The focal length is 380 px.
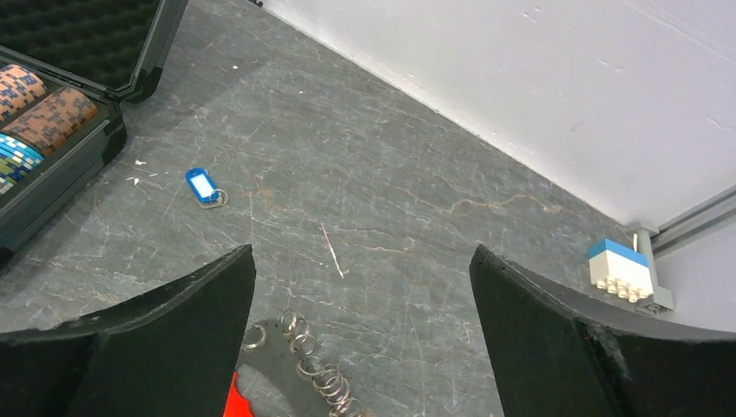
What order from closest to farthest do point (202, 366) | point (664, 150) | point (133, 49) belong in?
point (202, 366) → point (133, 49) → point (664, 150)

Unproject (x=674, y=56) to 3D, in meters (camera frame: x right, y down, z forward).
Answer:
(0.356, -0.177, 0.429)

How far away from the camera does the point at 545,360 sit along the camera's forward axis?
8.8 cm

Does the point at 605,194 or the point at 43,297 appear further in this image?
the point at 605,194

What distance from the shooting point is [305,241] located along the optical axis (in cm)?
40.9

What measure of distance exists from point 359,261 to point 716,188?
494 millimetres

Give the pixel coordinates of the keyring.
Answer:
[317, 369]

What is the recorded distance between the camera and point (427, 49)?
564 millimetres

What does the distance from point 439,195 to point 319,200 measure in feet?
0.53

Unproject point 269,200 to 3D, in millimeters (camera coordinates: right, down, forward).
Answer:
(-110, -11, 426)

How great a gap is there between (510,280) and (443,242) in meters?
0.36

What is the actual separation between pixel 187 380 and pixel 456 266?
1.267 ft

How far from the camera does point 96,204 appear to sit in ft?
1.21

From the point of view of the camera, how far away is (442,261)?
1.457ft

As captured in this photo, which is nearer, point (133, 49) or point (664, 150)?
point (133, 49)

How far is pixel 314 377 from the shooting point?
337mm

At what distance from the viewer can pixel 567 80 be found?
0.50 metres

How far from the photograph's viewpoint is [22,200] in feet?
0.99
